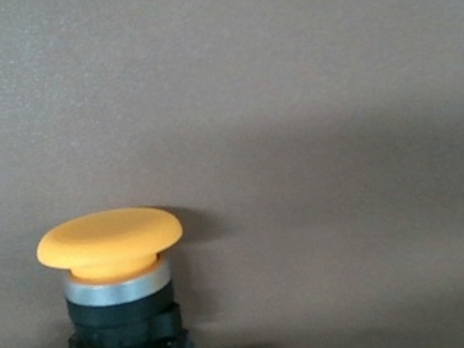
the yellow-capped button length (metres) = 0.038
